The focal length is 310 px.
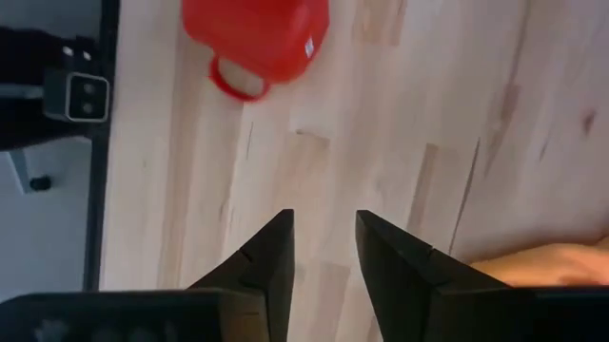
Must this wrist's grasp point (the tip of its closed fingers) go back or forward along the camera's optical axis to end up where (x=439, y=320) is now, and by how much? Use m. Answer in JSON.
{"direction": "back", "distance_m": 0.051}

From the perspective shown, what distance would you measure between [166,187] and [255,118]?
12.3 cm

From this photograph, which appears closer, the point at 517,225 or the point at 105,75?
the point at 517,225

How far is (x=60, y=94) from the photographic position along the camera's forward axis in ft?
0.89

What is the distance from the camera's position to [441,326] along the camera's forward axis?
2.28 inches

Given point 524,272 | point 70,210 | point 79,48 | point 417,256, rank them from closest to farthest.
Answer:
point 417,256, point 524,272, point 79,48, point 70,210

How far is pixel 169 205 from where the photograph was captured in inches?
12.97

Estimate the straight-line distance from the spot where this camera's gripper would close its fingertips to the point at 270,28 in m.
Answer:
0.17

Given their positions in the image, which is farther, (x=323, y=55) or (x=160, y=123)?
(x=160, y=123)

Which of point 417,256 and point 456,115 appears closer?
point 417,256

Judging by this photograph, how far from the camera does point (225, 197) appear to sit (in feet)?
1.05

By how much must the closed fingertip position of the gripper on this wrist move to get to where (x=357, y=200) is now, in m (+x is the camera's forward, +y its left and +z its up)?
(0.192, -0.041, -0.010)

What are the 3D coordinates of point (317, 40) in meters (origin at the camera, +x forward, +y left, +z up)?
(0.262, -0.011, 0.111)

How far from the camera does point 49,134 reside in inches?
11.65

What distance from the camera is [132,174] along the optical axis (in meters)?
0.33

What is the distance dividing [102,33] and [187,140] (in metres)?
0.14

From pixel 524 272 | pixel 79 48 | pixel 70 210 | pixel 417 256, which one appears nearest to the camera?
pixel 417 256

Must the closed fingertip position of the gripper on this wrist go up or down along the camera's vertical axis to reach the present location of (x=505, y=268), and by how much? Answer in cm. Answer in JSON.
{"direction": "down", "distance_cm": 6.8}

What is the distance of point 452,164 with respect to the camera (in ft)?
0.94

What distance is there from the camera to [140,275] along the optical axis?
13.64 inches

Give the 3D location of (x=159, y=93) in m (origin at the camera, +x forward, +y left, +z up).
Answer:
(0.315, 0.147, 0.079)

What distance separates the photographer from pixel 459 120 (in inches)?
11.01

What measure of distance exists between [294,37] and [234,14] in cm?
4.6

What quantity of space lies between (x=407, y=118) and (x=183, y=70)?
0.22 meters

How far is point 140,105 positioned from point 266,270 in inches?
12.36

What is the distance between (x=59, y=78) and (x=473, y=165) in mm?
377

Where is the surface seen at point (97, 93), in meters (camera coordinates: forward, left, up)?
(0.298, 0.200, 0.075)
